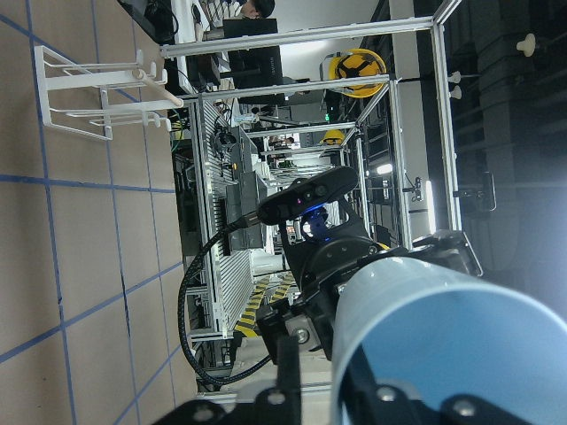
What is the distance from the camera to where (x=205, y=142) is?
1.965 m

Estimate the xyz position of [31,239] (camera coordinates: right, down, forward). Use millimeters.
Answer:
(-383, 38, 618)

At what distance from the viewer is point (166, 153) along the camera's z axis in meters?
1.309

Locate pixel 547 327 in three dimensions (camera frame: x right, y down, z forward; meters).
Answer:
(0.091, 0.039, 0.142)

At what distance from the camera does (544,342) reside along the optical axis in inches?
5.74

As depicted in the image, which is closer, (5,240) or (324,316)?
(324,316)

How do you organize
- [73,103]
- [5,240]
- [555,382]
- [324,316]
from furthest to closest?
[73,103] > [5,240] > [324,316] > [555,382]

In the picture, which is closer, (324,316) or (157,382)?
(324,316)

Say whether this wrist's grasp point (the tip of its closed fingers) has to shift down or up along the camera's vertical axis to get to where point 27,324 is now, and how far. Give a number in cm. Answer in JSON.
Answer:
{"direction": "down", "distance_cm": 10.2}

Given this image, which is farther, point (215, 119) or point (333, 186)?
point (215, 119)

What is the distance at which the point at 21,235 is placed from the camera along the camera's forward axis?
1.963 feet

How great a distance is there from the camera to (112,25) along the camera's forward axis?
0.991 m

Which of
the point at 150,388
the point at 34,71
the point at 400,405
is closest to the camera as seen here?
the point at 400,405

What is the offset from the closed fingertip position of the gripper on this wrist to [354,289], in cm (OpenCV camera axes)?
(1.6, -2.6, 1.0)

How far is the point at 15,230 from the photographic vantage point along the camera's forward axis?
0.584 metres

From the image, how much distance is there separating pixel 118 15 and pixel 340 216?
96.4 centimetres

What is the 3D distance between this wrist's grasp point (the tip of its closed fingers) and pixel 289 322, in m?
0.073

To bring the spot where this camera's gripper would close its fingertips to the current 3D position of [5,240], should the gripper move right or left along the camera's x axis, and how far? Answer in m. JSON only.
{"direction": "left", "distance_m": 0.399}

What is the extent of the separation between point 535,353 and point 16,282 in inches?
25.09

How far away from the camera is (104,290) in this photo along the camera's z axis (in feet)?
2.729

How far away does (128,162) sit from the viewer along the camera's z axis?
1005 mm

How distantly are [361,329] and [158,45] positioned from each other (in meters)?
1.418

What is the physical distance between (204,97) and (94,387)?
1489mm

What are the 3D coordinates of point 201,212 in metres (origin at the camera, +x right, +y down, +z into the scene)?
(-0.401, -0.006, 1.955)

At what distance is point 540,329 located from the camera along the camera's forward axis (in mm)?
145

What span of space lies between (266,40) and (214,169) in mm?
858

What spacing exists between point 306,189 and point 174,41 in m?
1.283
